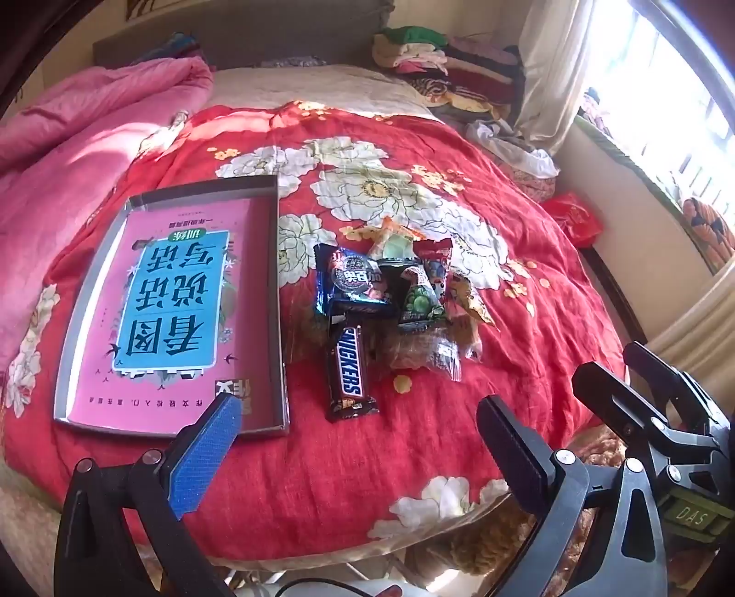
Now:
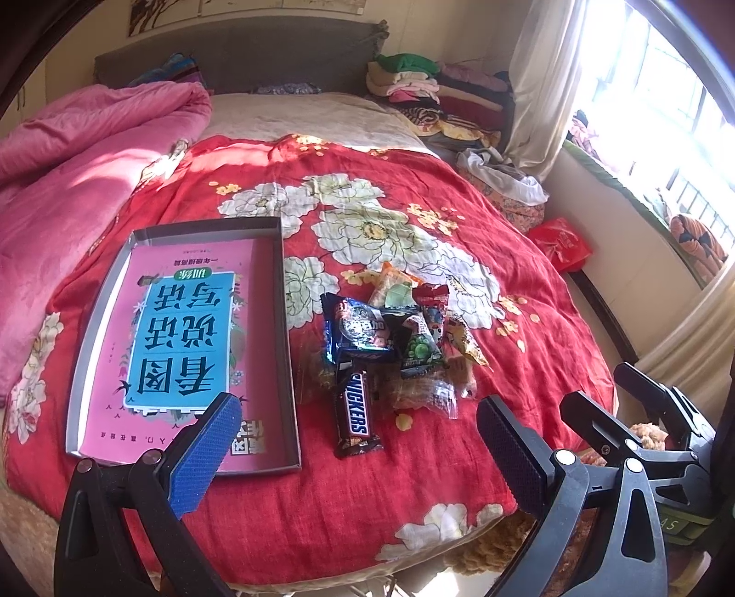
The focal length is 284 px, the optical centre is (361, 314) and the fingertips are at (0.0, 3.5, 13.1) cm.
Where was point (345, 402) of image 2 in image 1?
[337, 359]
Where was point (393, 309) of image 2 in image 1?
[391, 260]
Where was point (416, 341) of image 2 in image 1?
[416, 294]
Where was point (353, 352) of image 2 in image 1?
[346, 304]
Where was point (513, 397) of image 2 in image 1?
[522, 362]
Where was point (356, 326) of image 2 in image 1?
[349, 276]
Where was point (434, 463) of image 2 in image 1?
[435, 430]
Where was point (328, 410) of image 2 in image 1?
[320, 369]
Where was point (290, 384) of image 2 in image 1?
[278, 340]
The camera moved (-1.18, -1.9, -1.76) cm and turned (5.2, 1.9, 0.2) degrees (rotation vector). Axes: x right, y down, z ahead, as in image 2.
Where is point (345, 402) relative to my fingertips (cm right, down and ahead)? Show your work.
Match in image 1: (337, 359)
Lens distortion: small
Without the rotation = (337, 359) rotated by (-5.2, -1.9, -0.2) degrees = (327, 386)
Disparity in x = 327 - 345 = -18 px
Pixels from centre = 327 - 361 = -34 px
Depth = (focal length * move right - pixels from centre * move ahead) / disparity = (284 * (-1.18) - (-34) * (-1.76)) / (-18) = (-335.12 - 59.84) / (-18) = -394.96 / (-18) = 21.9 cm
Right of the camera: about -1.3 cm
Down from the camera: about 7.0 cm
From the fingertips = (right, down, depth) - fingertips = (-1.3, 7.0, 21.9) - (0.0, 3.5, 13.1) = (-1.3, 3.5, 8.8) cm
Is that point where the fingertips would close? no
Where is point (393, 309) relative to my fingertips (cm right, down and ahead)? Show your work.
Match in image 1: (391, 260)
Lens distortion: small
Without the rotation = (391, 260) rotated by (-5.2, -1.9, -0.2) degrees = (381, 286)
Disparity in y = 286 - 309 = -23 px
Pixels from centre = 286 - 314 = -28 px
Depth = (focal length * move down - pixels from centre * move ahead) / disparity = (284 * (-1.9) - (-28) * (-1.76)) / (-23) = (-539.6 - 49.28) / (-23) = -588.88 / (-23) = 25.6 cm
Right of the camera = (x - centre x) * depth / focal length = (393 - 361) * 25.6 / 284 = 2.9 cm
Down from the camera = (y - centre y) * depth / focal length = (309 - 314) * 25.6 / 284 = -0.5 cm
From the fingertips = (right, down, depth) - fingertips = (2.9, -0.5, 25.6) - (0.0, 3.5, 13.1) = (2.9, -4.0, 12.5) cm
Is that point where the fingertips would close? no
